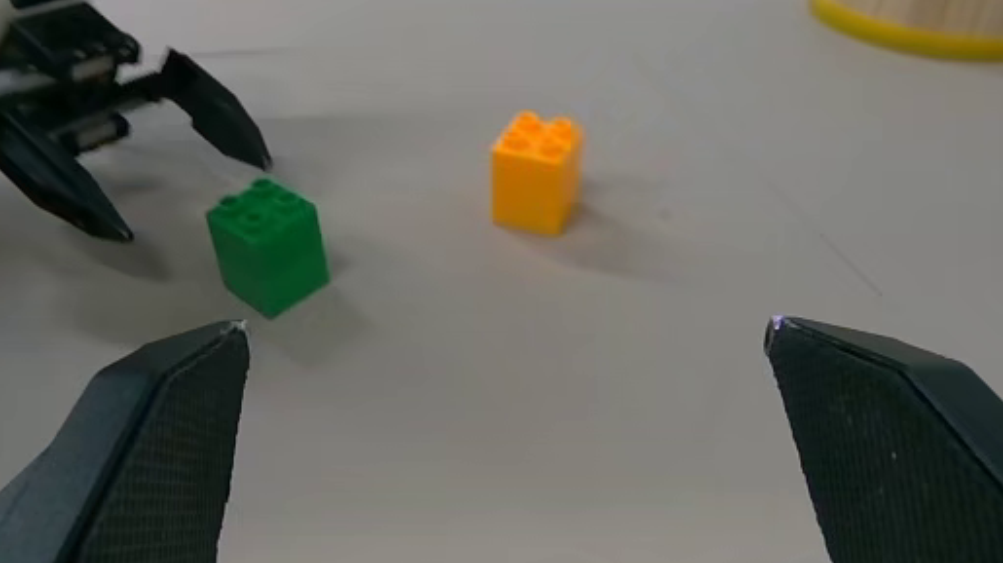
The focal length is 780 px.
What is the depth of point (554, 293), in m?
0.305
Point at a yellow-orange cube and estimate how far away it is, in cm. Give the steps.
Pixel: (534, 152)
Opposite edges: (524, 231), (543, 121)
Size in pixels = √((543 - 524)² + (231 - 121)²) = 112 px
Actual size ≈ 4.8 cm
Distance = focal length × actual size / size in pixels = 780 × 4.8 / 112 = 33.4 cm
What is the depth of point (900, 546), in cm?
7.4
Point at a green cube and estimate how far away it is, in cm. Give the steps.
Pixel: (265, 230)
Opposite edges: (241, 194), (299, 299)
Size in pixels = √((299 - 241)² + (299 - 194)²) = 120 px
Actual size ≈ 4.7 cm
Distance = focal length × actual size / size in pixels = 780 × 4.7 / 120 = 30.6 cm
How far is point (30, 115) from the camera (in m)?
0.317
